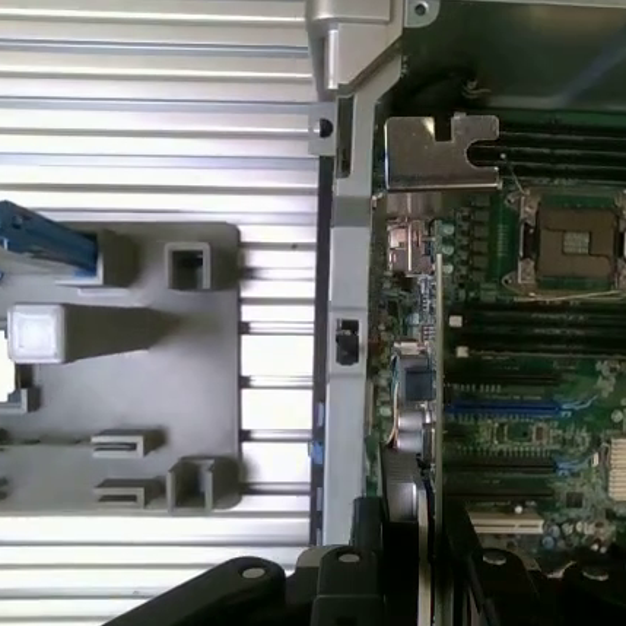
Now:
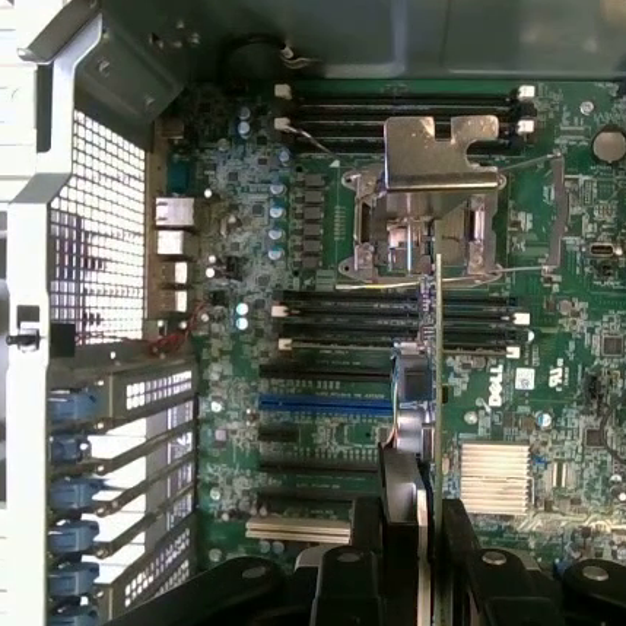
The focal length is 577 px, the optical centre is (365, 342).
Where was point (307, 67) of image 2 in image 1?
[480, 97]
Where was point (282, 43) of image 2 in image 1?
[474, 76]
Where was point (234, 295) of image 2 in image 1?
[402, 305]
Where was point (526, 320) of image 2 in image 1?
out of view
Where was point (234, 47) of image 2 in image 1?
[434, 78]
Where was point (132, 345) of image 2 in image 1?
hidden
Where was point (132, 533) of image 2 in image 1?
hidden
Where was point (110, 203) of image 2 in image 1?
hidden
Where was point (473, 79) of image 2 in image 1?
[622, 115]
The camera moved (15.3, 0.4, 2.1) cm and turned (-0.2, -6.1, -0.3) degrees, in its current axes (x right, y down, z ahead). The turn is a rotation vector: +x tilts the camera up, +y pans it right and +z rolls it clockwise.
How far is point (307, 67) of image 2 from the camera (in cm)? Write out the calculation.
Same point in image 1: (480, 97)
Lens distortion: small
With the camera's turn undone = (480, 97) rotated by (0.2, 6.1, 0.3) degrees = (547, 89)
Parallax in x = 547 - 307 = 240 px
Pixels from centre = 547 - 365 = 182 px
Depth = (focal length * move right - pixels from centre * move ahead) / parallax = (577 * 15.3 - 182 * 2.1) / 240 = (8828.1 - 382.2) / 240 = 8445.9 / 240 = 35.2 cm
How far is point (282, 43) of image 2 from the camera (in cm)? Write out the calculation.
Same point in image 1: (474, 76)
Lens distortion: small
With the camera's turn undone = (474, 76) rotated by (0.2, 6.1, 0.3) degrees = (541, 67)
Parallax in x = 541 - 282 = 259 px
Pixels from centre = 541 - 365 = 176 px
Depth = (focal length * move right - pixels from centre * move ahead) / parallax = (577 * 15.3 - 176 * 2.1) / 259 = (8828.1 - 369.6) / 259 = 8458.5 / 259 = 32.7 cm
